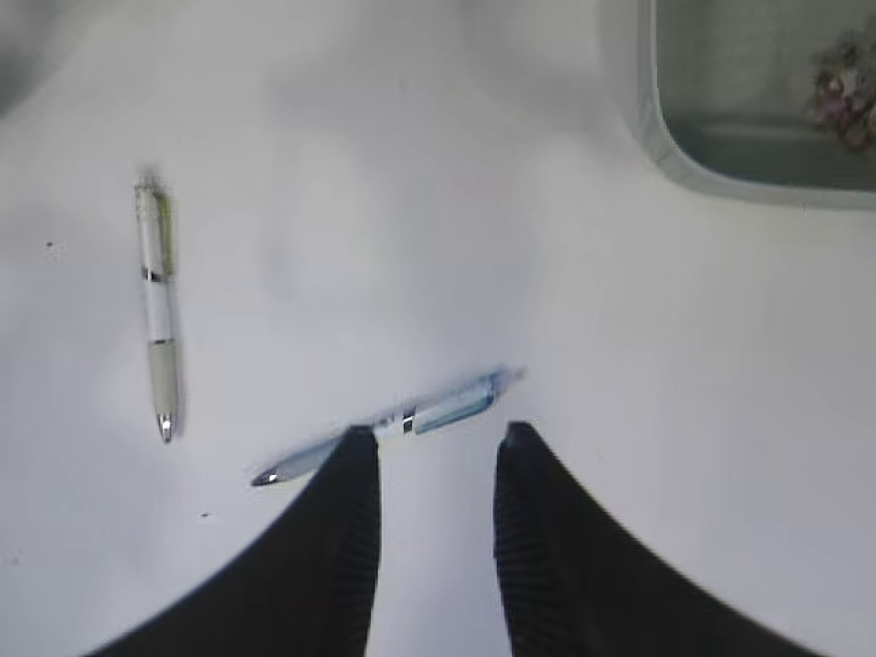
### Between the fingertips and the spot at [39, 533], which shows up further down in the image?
the spot at [39, 533]

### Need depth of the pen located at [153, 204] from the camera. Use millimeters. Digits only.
359

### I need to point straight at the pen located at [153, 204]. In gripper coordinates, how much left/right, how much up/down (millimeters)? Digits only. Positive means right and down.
[-144, 28]

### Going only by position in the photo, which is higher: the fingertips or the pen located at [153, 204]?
the pen located at [153, 204]

